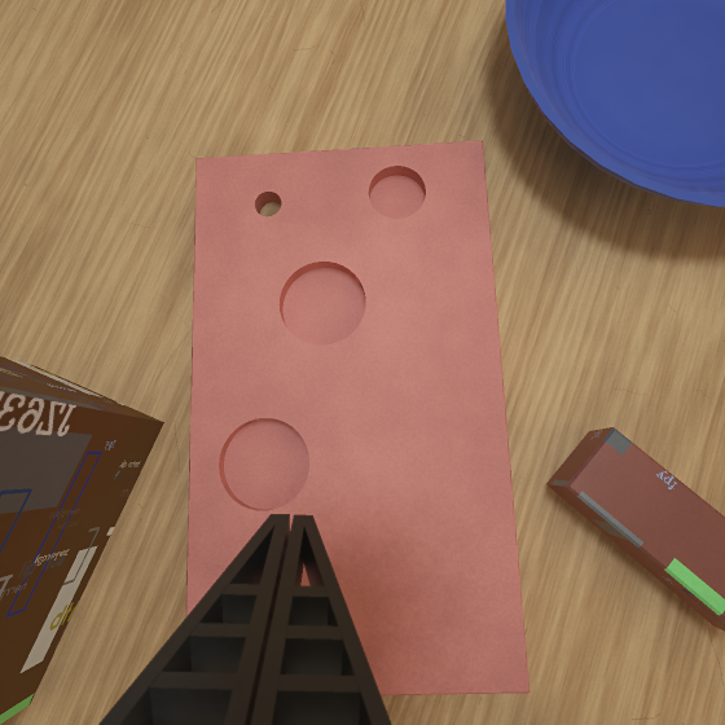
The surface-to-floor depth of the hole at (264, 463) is 0.5 centimetres.
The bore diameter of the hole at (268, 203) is 1.0 centimetres.
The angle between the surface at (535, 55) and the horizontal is 49 deg.
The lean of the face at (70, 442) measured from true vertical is 0 deg.
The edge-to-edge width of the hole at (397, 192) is 2.0 centimetres.
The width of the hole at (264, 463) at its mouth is 3.0 centimetres.
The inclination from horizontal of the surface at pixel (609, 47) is 0 deg.
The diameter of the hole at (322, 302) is 3.0 centimetres.
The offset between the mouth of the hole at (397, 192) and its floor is 0.7 centimetres.
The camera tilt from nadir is 11 deg.
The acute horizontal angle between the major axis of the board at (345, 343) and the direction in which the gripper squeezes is 86 deg.
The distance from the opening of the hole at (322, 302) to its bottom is 0.6 centimetres.
